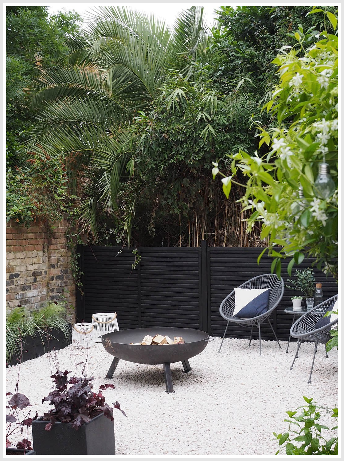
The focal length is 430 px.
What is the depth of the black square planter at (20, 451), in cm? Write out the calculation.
Endpoints: (6, 451), (34, 451)
Physical size ≈ 13.9 cm
Apparent size = 34 - 6 = 28 px
Distance = focal length × physical size / apparent size = 430 × 13.9 / 28 = 213.5 cm
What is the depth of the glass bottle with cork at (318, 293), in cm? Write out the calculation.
Endpoints: (318, 283), (318, 305)
Physical size ≈ 28.3 cm
Apparent size = 305 - 283 = 22 px
Distance = focal length × physical size / apparent size = 430 × 28.3 / 22 = 553.1 cm
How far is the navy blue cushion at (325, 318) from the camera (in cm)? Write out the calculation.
Endpoints: (334, 303), (314, 328)
Physical size ≈ 34.9 cm
Apparent size = √((334 - 314)² + (328 - 303)²) = 32 px
Distance = focal length × physical size / apparent size = 430 × 34.9 / 32 = 469.0 cm
